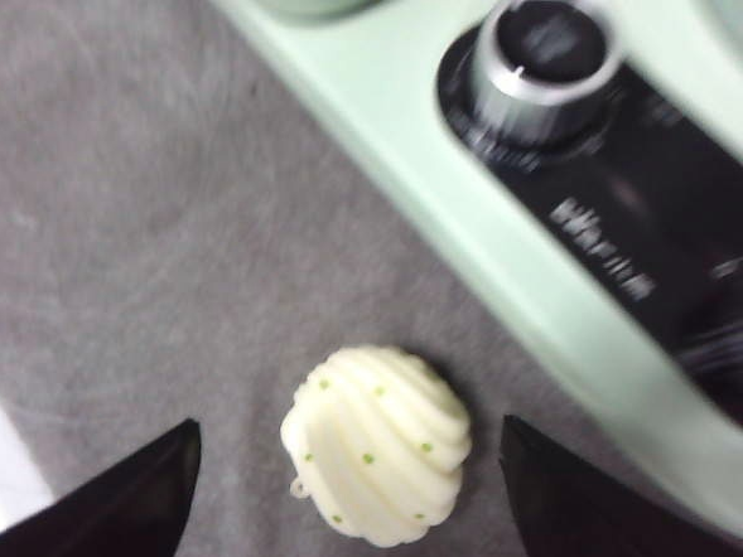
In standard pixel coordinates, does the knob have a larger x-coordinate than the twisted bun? yes
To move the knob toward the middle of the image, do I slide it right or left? left
